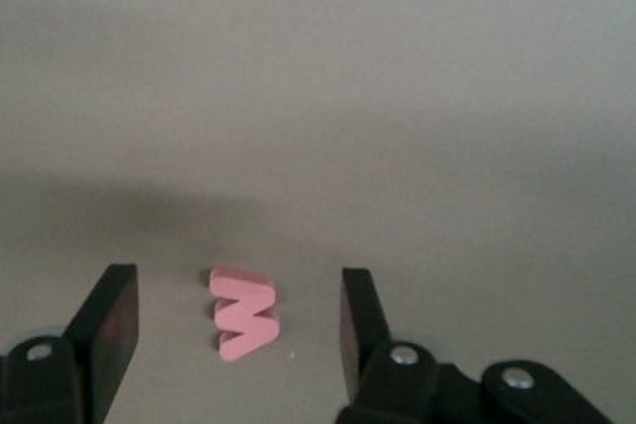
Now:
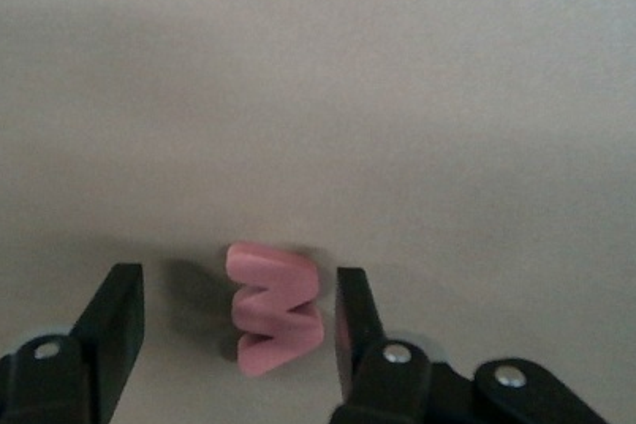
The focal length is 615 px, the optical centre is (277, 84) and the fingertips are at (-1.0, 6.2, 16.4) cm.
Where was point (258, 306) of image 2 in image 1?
[233, 311]
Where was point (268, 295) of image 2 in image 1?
[240, 303]
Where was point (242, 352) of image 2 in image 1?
[221, 345]
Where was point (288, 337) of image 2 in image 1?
[255, 332]
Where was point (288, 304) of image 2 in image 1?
[254, 310]
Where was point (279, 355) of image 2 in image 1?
[247, 346]
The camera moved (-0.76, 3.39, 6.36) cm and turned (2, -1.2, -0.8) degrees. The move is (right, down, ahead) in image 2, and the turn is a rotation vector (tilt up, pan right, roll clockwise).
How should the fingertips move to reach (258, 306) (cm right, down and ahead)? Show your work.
Same point in image 1: (233, 311)
Lens distortion: small
With the camera's turn undone = (233, 311) rotated by (-2, 1.2, 0.8) degrees = (242, 335)
Parallax in y = 335 − 306 = 29 px
Pixels from centre = 335 − 84 = 251 px
Depth = (focal length × move down − pixels from centre × move ahead) / parallax = (615 × 3.39 − 251 × 6.36) / 29 = (2084.85 − 1596.36) / 29 = 488.49 / 29 = 16.8 cm
Right of the camera = (x − centre x) × depth / focal length = (258 − 277) × 16.8 / 615 = -0.5 cm
Down from the camera = (y − centre y) × depth / focal length = (306 − 84) × 16.8 / 615 = 6.1 cm
From the fingertips = (right, down, depth) − fingertips = (-0.5, 6.1, 16.8) − (-1.0, 6.2, 16.4) = (0.5, -0.1, 0.4) cm
Is that point where the fingertips would close? yes
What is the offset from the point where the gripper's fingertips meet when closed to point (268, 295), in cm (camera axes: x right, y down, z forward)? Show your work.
Same point in image 1: (240, 303)
Lens distortion: small
With the camera's turn undone = (240, 303) rotated by (-2, 1.2, 0.8) degrees = (249, 327)
Parallax in y = 327 − 295 = 32 px
Pixels from centre = 327 − 84 = 243 px
Depth = (focal length × move down − pixels from centre × move ahead) / parallax = (615 × 3.39 − 243 × 6.36) / 32 = (2084.85 − 1545.48) / 32 = 539.37 / 32 = 16.9 cm
Right of the camera = (x − centre x) × depth / focal length = (268 − 277) × 16.9 / 615 = -0.2 cm
Down from the camera = (y − centre y) × depth / focal length = (295 − 84) × 16.9 / 615 = 5.8 cm
From the fingertips = (right, down, depth) − fingertips = (-0.2, 5.8, 16.9) − (-1.0, 6.2, 16.4) = (0.8, -0.4, 0.5) cm
Is that point where the fingertips would close? yes
